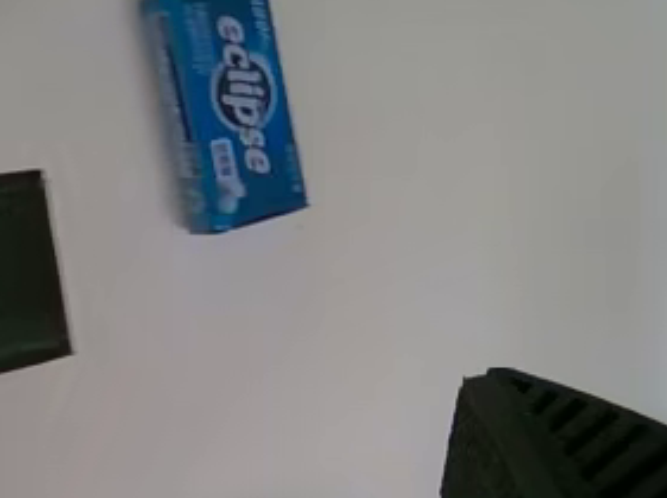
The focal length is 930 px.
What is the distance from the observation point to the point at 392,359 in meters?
0.373

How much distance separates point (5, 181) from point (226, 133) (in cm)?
7.0

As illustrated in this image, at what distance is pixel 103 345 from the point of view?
0.291 meters

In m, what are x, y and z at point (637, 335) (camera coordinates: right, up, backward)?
(0.144, -0.043, -0.475)

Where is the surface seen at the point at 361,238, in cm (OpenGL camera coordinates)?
(1.0, 0.4, -35.9)

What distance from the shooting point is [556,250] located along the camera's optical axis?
1.418 ft

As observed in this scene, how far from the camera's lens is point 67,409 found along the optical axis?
0.930ft

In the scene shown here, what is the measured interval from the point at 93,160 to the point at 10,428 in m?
0.088

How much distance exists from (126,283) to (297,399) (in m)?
0.084

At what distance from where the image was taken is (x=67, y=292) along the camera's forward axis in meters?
0.282

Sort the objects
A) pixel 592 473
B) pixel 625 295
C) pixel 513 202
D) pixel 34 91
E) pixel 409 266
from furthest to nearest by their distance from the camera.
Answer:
pixel 625 295, pixel 513 202, pixel 409 266, pixel 34 91, pixel 592 473

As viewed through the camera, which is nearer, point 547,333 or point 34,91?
point 34,91

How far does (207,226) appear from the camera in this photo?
0.294 m

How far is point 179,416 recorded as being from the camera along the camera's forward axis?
0.311 metres

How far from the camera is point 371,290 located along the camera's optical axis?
1.194 feet

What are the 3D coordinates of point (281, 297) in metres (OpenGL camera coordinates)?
(-0.020, -0.018, -0.336)

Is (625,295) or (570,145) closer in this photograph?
(570,145)

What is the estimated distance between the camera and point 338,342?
0.355 metres

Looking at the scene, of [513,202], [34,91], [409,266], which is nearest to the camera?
[34,91]

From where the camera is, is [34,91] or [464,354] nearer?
[34,91]

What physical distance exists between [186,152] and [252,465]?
11.7cm

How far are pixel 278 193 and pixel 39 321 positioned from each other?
87mm

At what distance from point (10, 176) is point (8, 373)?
0.060 m
